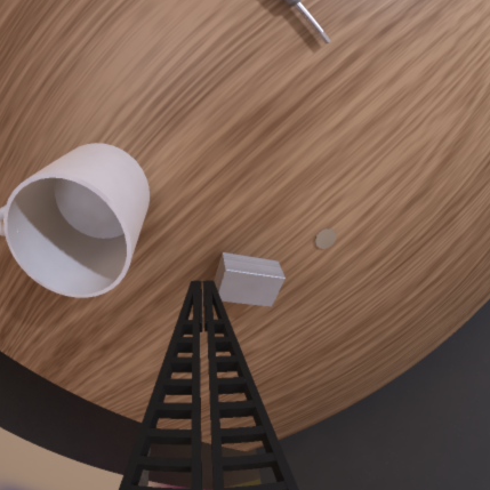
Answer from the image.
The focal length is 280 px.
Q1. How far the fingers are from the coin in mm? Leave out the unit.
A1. 175

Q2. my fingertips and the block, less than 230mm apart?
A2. yes

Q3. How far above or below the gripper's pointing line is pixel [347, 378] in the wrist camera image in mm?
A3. 338 down

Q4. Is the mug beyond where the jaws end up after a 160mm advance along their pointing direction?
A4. no

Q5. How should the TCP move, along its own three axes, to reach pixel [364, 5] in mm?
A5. 141 right, 187 up and 118 forward

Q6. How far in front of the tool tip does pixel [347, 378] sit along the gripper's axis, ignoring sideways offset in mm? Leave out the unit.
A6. 119

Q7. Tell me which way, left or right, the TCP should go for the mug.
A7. left

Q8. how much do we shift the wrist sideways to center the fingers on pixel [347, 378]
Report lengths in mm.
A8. 260 right

